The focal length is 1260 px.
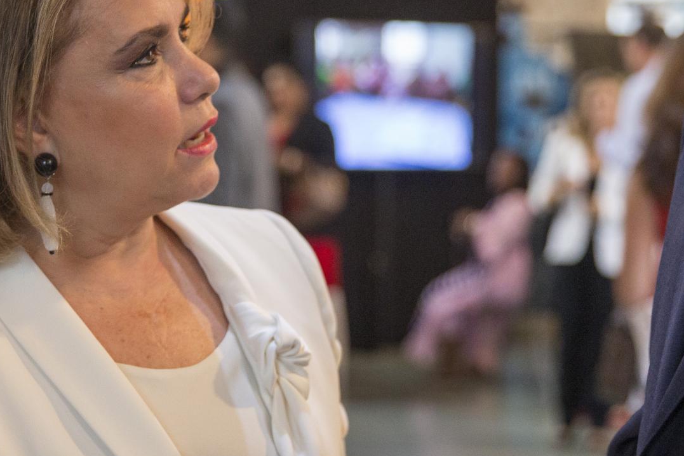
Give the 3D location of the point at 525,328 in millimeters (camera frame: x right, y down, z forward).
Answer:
(1483, 813, 10238)

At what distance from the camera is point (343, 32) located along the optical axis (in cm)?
895

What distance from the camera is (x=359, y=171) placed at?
9.32m

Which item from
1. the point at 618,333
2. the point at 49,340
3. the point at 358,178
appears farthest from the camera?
the point at 358,178

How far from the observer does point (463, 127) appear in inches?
379

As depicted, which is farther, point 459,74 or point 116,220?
point 459,74

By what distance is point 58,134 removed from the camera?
5.39 feet

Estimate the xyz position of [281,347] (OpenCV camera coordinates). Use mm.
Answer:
(-83, 163, 1726)

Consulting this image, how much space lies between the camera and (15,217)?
1.65 metres

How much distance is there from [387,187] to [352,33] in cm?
124

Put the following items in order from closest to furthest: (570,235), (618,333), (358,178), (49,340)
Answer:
(49,340) → (618,333) → (570,235) → (358,178)

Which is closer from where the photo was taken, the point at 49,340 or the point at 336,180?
the point at 49,340

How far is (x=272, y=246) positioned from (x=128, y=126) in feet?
1.32

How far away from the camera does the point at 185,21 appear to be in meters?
1.76

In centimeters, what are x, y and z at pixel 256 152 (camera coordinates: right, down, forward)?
(-32, -28, 464)

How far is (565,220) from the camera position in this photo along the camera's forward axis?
6451 mm

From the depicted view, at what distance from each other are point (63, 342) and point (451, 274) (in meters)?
7.29

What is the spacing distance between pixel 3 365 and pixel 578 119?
226 inches

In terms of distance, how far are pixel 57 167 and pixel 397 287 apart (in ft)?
25.8

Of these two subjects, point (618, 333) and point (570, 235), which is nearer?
point (618, 333)

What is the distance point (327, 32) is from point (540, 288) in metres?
2.38

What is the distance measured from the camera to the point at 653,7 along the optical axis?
13821 mm

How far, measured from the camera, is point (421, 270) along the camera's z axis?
31.5 ft
